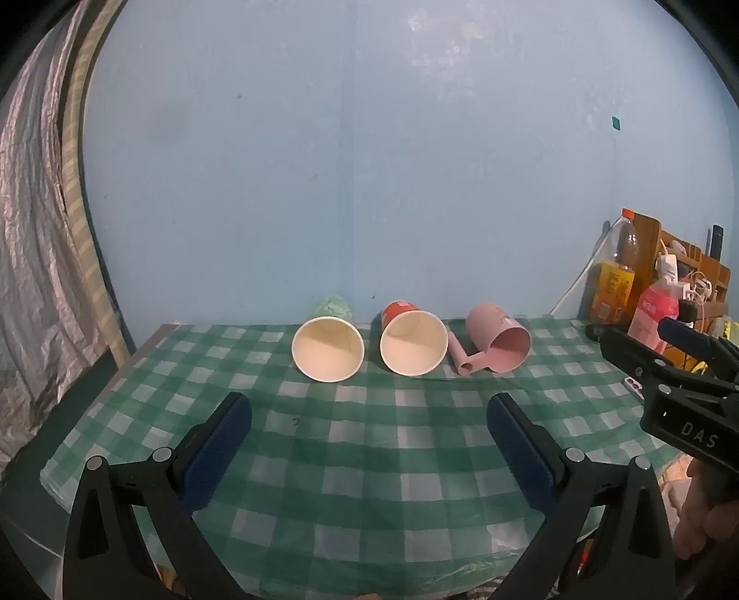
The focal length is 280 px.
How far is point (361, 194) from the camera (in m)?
0.405
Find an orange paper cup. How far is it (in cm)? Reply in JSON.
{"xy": [414, 340], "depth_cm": 38.2}
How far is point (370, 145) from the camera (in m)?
0.373
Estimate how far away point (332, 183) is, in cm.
39.5
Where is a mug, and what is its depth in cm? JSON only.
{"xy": [491, 332], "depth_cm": 35.7}
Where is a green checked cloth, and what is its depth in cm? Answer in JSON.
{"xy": [378, 482], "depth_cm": 22.0}
